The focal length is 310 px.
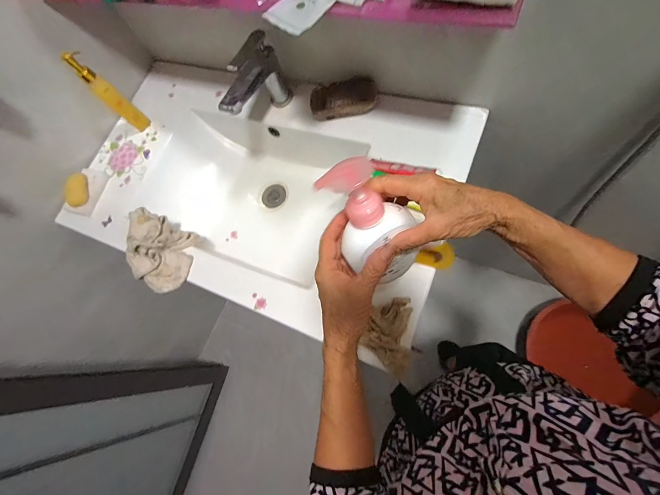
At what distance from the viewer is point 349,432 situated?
0.303m

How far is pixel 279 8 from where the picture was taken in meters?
0.366

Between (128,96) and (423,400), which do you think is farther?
(128,96)

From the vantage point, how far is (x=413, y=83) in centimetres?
56.0

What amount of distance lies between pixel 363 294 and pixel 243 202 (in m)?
0.534

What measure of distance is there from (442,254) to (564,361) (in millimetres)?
746

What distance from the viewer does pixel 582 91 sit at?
499mm

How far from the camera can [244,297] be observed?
20.73 inches

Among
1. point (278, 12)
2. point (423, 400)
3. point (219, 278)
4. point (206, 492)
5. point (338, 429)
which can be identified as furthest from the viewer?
point (206, 492)

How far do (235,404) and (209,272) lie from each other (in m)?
0.969

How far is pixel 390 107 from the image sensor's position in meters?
0.575

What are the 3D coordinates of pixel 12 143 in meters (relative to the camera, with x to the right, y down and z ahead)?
(-0.637, -0.208, 0.617)

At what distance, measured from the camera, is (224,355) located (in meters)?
1.324

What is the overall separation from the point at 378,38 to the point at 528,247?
0.442m

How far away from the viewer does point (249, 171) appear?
758mm

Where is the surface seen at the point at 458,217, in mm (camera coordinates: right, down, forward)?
(118, -28, 283)

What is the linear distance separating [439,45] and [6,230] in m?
1.073

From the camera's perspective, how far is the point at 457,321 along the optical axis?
112.7 centimetres

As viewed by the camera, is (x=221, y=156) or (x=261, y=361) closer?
(x=221, y=156)

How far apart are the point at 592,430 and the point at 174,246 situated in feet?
2.075

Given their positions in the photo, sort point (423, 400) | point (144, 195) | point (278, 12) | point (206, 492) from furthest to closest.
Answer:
point (206, 492)
point (144, 195)
point (423, 400)
point (278, 12)

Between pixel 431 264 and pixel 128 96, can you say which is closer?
pixel 431 264

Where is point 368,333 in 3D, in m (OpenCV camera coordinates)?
(0.053, 0.120, 0.428)
